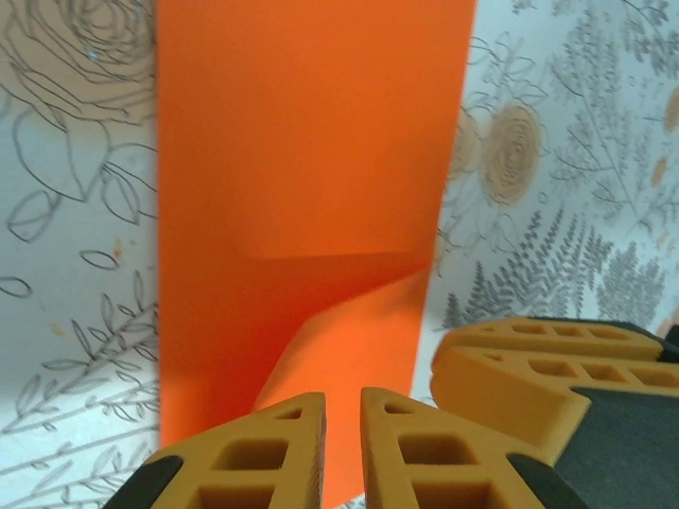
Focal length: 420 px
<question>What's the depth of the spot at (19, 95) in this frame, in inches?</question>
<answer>Approx. 2.9 in.</answer>
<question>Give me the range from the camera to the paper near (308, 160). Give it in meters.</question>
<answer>Approx. 0.112 m.</answer>
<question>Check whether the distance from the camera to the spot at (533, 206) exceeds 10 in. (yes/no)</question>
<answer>No.</answer>
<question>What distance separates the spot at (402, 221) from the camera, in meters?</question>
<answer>Approx. 0.140 m.</answer>
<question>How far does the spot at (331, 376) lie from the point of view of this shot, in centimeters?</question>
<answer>Approx. 13.9 cm.</answer>
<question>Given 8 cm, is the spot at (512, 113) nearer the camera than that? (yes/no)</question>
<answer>No.</answer>
